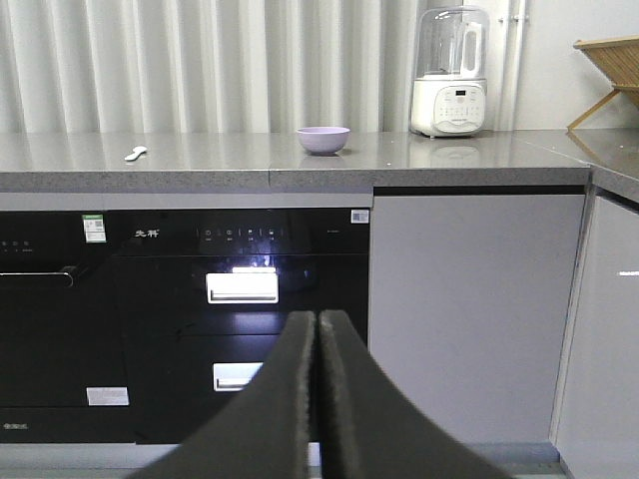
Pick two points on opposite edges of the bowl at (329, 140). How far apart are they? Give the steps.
True span ≈ 11.9 cm
Opposite edges: (299, 140), (346, 140)
Apparent span = 346 − 299 = 47 px
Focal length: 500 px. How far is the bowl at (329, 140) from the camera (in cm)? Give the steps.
Distance = focal length × true span / apparent span = 500 × 11.9 / 47 = 126.6 cm
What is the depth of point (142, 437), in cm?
127.0
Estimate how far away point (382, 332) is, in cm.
117.7
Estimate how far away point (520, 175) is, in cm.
104.3
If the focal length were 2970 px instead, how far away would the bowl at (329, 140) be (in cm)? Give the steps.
Distance = focal length × true span / apparent span = 2970 × 11.9 / 47 = 752.0 cm
